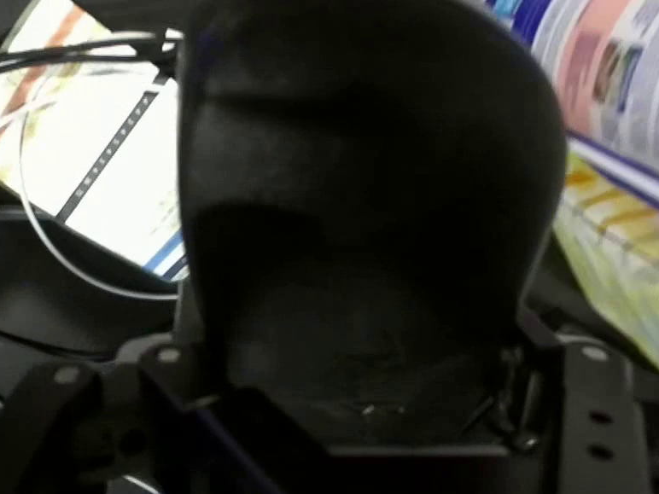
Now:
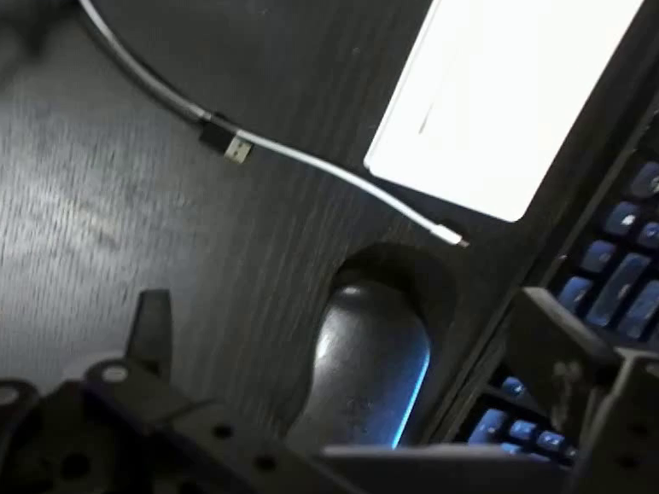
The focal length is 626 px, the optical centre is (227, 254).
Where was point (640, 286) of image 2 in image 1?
out of view
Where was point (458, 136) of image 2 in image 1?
hidden
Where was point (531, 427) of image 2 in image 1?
out of view
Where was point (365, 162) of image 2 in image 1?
hidden
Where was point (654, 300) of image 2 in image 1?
out of view
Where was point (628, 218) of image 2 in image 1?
out of view
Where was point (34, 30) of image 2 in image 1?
out of view
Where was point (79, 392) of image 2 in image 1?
on the gripper
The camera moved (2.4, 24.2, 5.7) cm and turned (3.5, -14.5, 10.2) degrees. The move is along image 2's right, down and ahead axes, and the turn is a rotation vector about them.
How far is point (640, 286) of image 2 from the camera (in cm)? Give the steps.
Match in image 1: out of view, so can't triangulate
Depth: about 34.8 cm
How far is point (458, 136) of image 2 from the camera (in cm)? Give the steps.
Match in image 1: hidden, so can't triangulate
Depth: about 35.2 cm
